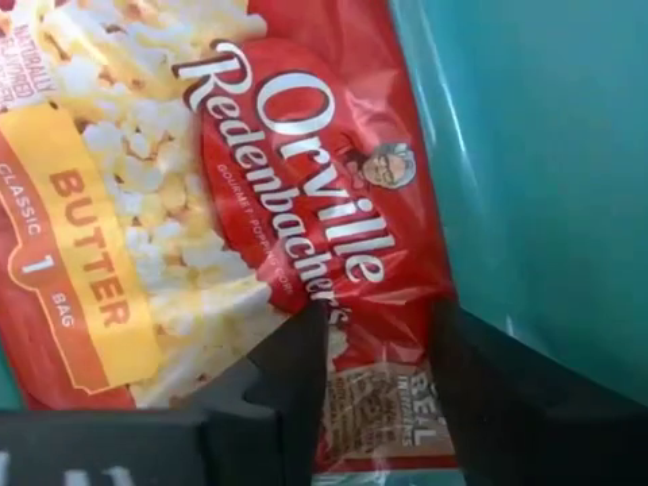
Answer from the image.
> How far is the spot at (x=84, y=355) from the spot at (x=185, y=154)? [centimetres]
About 5 centimetres
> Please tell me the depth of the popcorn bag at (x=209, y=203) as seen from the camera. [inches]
About 4 inches
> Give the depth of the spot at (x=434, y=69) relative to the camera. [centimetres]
About 10 centimetres
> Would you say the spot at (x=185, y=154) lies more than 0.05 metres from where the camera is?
Yes
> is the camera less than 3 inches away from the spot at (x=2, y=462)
Yes
